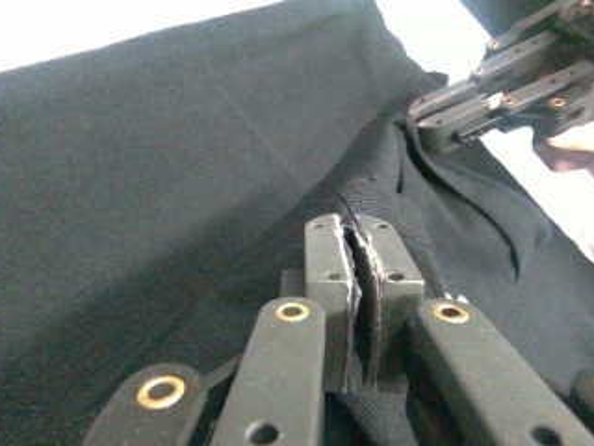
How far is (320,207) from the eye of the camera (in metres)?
0.177

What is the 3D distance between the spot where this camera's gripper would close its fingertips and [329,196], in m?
0.073

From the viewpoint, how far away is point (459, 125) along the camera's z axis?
0.210 meters

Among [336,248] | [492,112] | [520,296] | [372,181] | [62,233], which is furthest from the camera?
[520,296]

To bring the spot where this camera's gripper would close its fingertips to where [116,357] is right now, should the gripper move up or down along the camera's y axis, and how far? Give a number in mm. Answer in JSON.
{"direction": "down", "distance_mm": 29}

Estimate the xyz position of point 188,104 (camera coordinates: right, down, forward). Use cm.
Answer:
(-4.4, -4.8, 16.4)

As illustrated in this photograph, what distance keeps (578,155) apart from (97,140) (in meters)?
0.268

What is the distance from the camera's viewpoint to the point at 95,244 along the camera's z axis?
0.405 ft

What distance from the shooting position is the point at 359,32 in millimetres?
267

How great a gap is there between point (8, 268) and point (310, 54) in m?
0.180

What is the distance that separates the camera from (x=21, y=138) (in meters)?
0.126

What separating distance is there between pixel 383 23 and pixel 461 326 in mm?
285

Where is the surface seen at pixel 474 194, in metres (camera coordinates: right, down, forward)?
(0.108, -0.017, 0.241)

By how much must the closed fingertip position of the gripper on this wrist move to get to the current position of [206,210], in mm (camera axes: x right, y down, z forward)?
(-46, -12, 34)

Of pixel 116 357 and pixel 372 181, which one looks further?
pixel 372 181

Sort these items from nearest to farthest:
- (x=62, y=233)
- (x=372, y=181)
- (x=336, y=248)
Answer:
(x=336, y=248) < (x=62, y=233) < (x=372, y=181)

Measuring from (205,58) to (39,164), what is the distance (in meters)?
0.084

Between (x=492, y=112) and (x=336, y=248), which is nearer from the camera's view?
(x=336, y=248)

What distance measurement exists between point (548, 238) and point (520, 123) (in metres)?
0.113

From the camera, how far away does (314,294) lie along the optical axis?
80 mm

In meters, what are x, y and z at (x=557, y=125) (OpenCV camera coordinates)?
(0.132, -0.049, 0.198)

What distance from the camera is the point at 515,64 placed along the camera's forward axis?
211 mm

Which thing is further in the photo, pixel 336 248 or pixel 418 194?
pixel 418 194

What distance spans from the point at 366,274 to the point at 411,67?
0.251 metres

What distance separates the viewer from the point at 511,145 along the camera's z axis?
1.154ft

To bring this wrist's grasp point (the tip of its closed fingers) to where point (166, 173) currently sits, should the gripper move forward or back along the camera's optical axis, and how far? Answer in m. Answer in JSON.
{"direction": "forward", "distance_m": 0.033}

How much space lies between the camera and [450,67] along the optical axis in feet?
1.167
